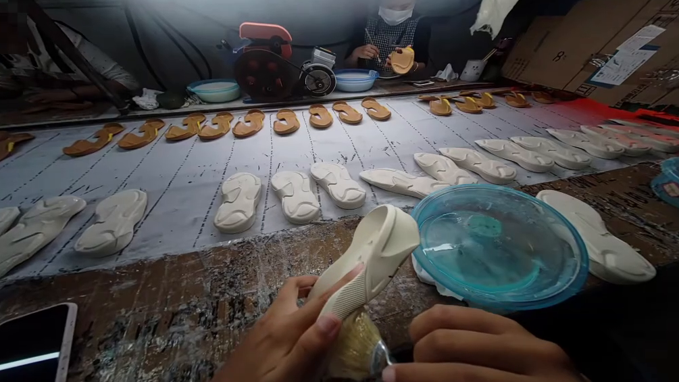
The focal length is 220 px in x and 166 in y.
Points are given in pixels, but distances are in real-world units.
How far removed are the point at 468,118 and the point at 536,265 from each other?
813mm

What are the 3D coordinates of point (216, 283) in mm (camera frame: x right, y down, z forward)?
(-191, 191, 333)

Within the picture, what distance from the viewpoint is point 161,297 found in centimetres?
32.3

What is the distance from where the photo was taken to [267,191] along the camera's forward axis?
1.786 feet

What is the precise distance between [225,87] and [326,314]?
1.243m

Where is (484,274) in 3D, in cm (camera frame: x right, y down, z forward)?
(22.3, 16.9, 32.4)

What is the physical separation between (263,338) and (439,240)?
325 mm

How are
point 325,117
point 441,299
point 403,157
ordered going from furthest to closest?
point 325,117
point 403,157
point 441,299

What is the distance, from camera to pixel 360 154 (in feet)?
2.203

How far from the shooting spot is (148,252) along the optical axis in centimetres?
41.9

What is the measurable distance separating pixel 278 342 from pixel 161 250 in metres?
0.417

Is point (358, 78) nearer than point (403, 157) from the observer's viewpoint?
No

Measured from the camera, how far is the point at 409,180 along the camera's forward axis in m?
0.527

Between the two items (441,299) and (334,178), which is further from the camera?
(334,178)

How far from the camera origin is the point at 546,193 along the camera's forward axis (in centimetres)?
47.3

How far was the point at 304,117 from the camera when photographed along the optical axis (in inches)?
35.07

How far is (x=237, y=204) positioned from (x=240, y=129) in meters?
0.494

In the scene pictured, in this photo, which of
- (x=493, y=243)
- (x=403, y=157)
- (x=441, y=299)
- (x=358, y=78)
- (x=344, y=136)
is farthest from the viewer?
(x=358, y=78)

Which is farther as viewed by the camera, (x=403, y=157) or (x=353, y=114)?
(x=353, y=114)

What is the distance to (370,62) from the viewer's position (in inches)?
49.35

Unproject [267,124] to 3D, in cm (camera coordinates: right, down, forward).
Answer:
(-27.8, -33.8, 84.1)

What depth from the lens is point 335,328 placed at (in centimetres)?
13.0

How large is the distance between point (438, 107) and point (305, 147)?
0.644 metres
